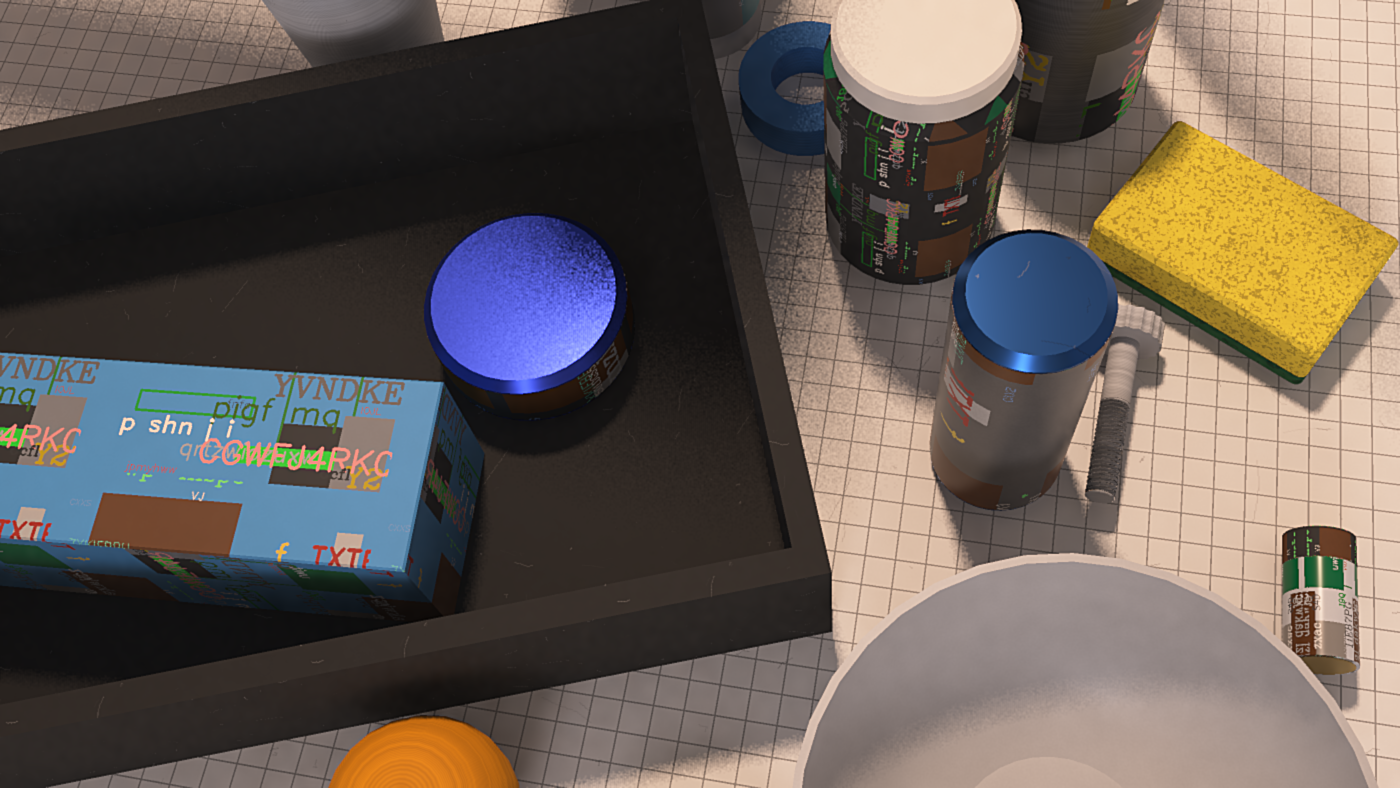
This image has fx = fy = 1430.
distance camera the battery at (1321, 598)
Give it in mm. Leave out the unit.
519
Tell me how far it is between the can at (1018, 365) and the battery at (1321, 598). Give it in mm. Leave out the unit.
164
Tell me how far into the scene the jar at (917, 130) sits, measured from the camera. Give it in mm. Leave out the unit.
514
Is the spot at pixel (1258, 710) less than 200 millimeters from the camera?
No.
